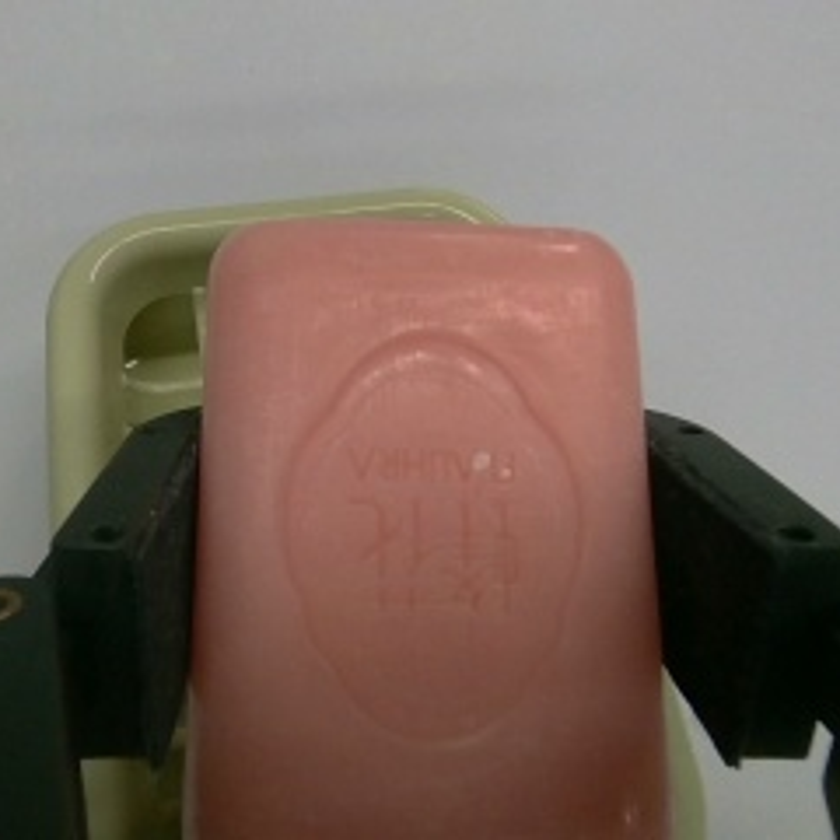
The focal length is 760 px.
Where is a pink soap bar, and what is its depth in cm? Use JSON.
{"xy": [428, 691], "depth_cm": 7.6}
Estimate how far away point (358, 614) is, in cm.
7.8
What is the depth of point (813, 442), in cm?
15.8
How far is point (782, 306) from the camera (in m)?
0.170
